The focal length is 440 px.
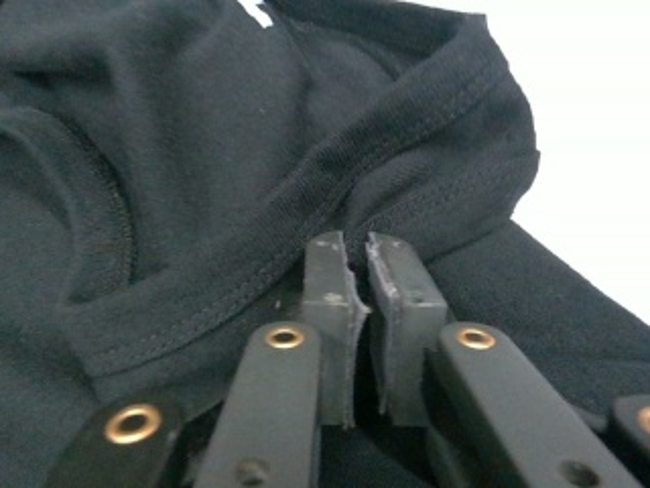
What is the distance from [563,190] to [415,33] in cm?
8.0

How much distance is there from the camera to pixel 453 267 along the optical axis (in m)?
0.115

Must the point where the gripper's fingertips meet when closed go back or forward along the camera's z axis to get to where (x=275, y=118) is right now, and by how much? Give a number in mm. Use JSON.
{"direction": "forward", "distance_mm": 41}

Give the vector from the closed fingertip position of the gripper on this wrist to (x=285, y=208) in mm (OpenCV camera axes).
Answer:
(-18, -16, 6)

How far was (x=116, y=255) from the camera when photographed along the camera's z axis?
0.134 metres

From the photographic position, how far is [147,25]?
0.167 meters

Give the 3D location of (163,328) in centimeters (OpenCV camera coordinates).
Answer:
(-4.1, 2.2, 11.3)

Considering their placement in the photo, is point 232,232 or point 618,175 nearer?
point 232,232

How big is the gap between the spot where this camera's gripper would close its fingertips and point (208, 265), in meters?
0.039

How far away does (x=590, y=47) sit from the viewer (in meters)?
0.197

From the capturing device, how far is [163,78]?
6.50 inches

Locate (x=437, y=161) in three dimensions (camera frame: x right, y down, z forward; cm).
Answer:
(3.2, -2.4, 12.7)

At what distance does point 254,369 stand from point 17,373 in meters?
0.077

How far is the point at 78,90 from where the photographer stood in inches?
6.60

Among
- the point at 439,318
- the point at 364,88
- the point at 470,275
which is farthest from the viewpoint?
the point at 364,88

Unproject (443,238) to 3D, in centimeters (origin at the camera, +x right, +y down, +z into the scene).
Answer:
(3.1, -0.1, 11.5)

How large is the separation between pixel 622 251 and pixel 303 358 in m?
0.144

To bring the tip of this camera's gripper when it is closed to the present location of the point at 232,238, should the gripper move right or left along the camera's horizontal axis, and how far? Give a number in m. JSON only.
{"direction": "left", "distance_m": 0.032}

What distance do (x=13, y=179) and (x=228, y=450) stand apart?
0.157 m

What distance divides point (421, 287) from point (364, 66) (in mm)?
109

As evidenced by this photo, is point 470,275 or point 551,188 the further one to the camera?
point 551,188

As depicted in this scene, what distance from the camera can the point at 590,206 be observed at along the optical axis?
0.165 meters

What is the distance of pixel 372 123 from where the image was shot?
122 millimetres

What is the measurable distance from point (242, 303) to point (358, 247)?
0.034 m

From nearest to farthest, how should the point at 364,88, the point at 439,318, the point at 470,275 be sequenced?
1. the point at 439,318
2. the point at 470,275
3. the point at 364,88

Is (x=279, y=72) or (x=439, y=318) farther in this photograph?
(x=279, y=72)

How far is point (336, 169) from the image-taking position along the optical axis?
12.1 centimetres
